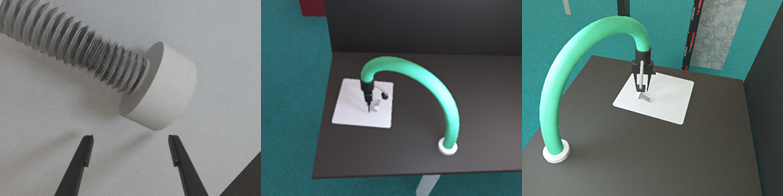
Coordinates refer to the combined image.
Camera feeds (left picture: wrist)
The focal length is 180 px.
the spot at (155, 5) to the bolt at (146, 83) straight line	0.04m
nearer the camera, the spot at (81, 185) or the bolt at (146, 83)	the bolt at (146, 83)
3D dist the spot at (27, 72) to the spot at (81, 185)	0.11m
the spot at (94, 180) vs the spot at (27, 72) farther	the spot at (94, 180)
the spot at (155, 5) depth estimate	0.09m
3D dist the spot at (212, 16) to the spot at (100, 94)	0.07m
direct distance the spot at (16, 116)–the spot at (94, 180)	0.08m
depth offset the spot at (16, 116) relative to the spot at (212, 16)	0.03m
